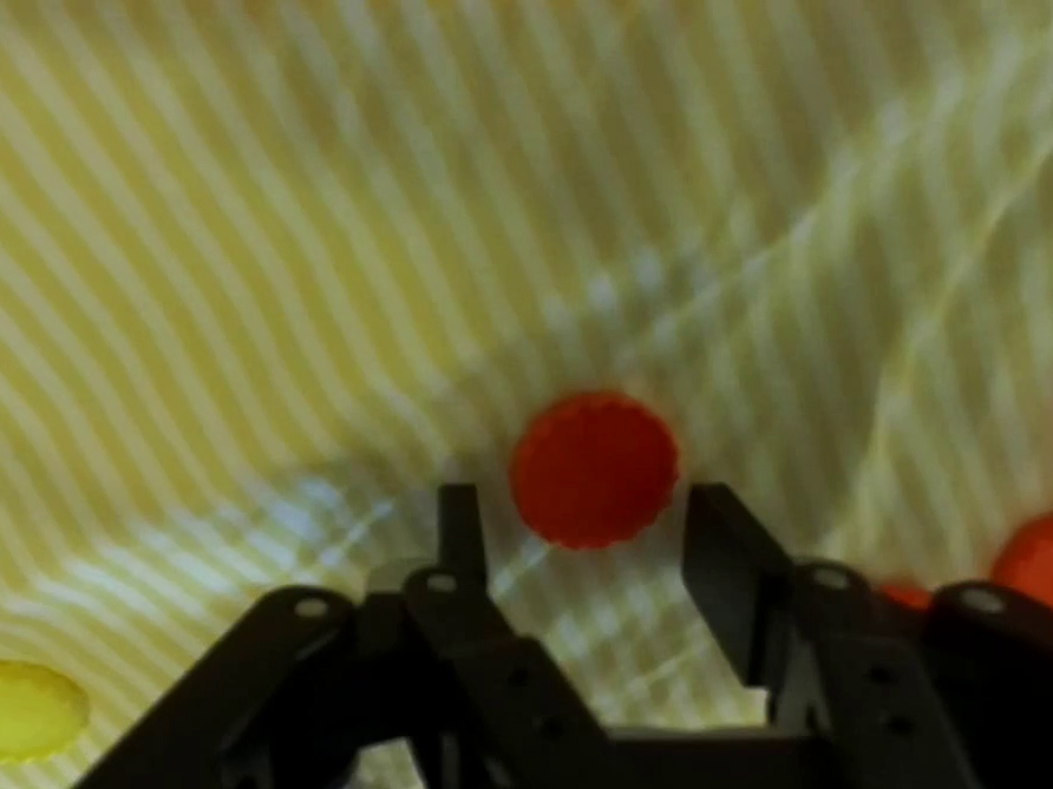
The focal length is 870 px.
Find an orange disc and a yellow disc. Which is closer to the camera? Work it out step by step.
Orange disc: at (597, 452), depth ≈ 16.0 cm
Yellow disc: at (10, 709), depth ≈ 19.0 cm
Depths: 16.0 < 19.0
Closer to the camera: orange disc
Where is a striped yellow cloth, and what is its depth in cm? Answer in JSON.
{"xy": [157, 273], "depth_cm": 14.6}
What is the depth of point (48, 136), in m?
0.137
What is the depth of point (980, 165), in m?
0.136
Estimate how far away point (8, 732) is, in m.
0.193
